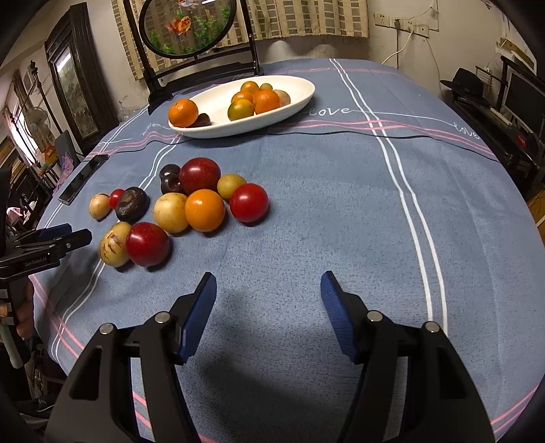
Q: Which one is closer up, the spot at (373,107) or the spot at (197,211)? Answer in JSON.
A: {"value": "spot at (197,211)"}
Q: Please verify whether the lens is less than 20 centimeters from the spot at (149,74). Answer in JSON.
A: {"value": false}
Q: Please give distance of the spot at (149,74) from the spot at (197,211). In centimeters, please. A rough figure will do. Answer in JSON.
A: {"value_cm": 64}
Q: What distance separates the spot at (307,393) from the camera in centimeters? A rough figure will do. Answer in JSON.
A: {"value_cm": 9}
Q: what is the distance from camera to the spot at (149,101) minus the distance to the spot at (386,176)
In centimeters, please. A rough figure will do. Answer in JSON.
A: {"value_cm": 31}
